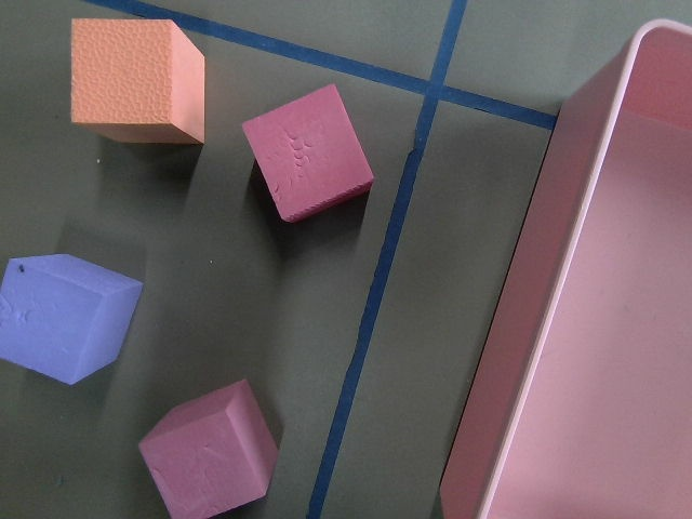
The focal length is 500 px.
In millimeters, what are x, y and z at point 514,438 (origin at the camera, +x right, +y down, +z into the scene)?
(120, 130, 359)

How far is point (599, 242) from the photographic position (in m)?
0.35

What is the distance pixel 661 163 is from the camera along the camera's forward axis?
34.8 centimetres

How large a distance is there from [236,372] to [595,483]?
27.2 cm

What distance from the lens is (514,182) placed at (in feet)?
1.15

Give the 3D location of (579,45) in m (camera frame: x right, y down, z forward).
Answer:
(0.160, -0.147, 0.345)

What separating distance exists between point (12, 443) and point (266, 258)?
0.23 meters

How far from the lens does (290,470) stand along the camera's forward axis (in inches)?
14.33

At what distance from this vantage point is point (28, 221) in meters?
0.35

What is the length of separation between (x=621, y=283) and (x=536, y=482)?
0.15 metres

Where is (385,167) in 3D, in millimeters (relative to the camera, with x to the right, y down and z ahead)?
(27, -64, 351)

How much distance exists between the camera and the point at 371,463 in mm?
363

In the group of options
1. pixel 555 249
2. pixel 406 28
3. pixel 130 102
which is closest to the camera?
pixel 555 249

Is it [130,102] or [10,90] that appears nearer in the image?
[130,102]

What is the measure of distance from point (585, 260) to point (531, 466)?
15.3 cm

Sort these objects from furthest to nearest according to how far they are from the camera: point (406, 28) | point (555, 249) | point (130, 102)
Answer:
point (406, 28)
point (130, 102)
point (555, 249)

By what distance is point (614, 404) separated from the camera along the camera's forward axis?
357 millimetres

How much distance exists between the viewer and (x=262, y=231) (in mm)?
354

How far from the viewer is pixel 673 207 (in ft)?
1.15

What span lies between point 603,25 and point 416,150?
15.5 cm

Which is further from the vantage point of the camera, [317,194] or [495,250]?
[495,250]

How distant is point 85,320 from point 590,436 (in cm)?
34.9

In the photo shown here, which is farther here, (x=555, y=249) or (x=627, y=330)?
(x=627, y=330)
